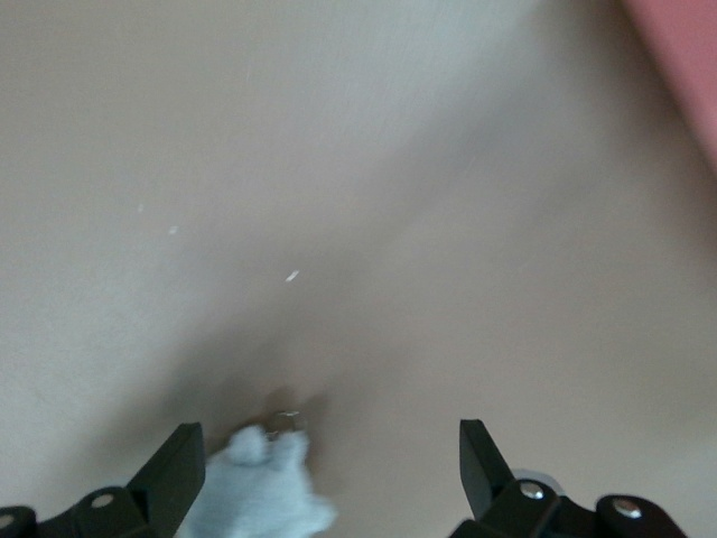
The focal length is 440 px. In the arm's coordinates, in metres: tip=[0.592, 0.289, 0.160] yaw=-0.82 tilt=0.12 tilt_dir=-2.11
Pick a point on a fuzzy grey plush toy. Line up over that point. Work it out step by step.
Fuzzy grey plush toy: pixel (235, 510)
Where the gripper would land: (336, 306)
Offset right in the picture ≈ -0.068 m
Offset up in the picture ≈ -0.121 m
Picture right, in the arm's axes = (cos(yaw), sin(yaw)) = (cos(-0.82), sin(-0.82)) = (0.682, -0.731)
Picture up, in the arm's axes = (-sin(yaw), cos(yaw)) = (0.731, 0.682)
Move = offset right * picture right + offset up * picture up = -0.068 * (0.682, -0.731) + (-0.121) * (0.731, 0.682) = (-0.135, -0.033) m
Target = tip + move = (0.592, 0.289) + (-0.135, -0.033) = (0.457, 0.256) m
Distance to move = sqrt((-0.135)^2 + (-0.033)^2) = 0.139 m
Lined up before moving (within 0.02 m)? 0.139 >= 0.02, so no
